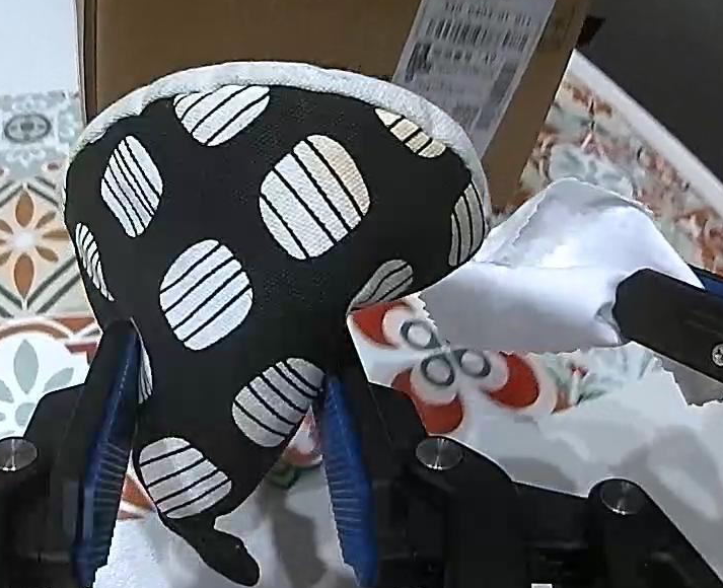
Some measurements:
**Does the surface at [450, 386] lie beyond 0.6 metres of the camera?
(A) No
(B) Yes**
A

